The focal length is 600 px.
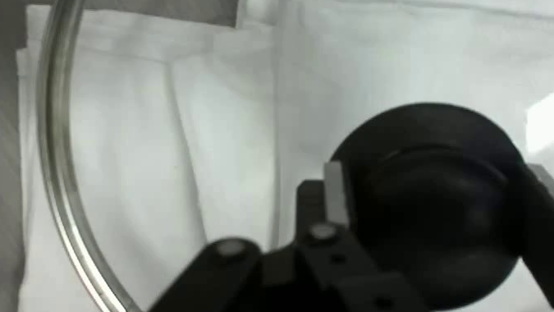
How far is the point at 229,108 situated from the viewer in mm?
262

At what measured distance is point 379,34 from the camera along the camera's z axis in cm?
24.0

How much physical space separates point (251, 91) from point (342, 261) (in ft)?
0.498

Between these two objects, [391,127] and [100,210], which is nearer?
[391,127]

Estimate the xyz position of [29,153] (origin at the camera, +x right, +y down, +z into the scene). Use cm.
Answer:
(-11.6, -0.1, 29.4)

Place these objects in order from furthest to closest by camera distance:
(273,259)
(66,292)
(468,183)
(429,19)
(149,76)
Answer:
(66,292) → (149,76) → (429,19) → (468,183) → (273,259)

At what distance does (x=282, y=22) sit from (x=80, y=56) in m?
0.092

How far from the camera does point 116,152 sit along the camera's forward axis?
28.1 centimetres

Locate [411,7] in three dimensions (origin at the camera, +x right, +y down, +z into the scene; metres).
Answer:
(0.054, -0.060, 0.237)

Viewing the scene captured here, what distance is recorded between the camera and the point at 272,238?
0.270 meters

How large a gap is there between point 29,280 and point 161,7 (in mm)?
159

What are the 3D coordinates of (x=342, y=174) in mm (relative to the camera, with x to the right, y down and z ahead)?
(17, 5, 155)

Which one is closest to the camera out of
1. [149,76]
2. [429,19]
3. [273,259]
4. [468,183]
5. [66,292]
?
[273,259]

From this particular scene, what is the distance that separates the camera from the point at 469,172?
0.155 m

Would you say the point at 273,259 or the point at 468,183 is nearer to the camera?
the point at 273,259

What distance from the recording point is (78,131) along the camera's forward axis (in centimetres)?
28.1

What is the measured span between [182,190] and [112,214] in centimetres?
3.8

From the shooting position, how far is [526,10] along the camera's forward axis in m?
0.231

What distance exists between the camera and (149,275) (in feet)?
0.978

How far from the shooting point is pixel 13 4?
26.9 centimetres

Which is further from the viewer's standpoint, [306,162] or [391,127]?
[306,162]

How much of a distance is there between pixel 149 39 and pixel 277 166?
3.04 inches

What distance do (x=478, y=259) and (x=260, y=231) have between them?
12.8 centimetres
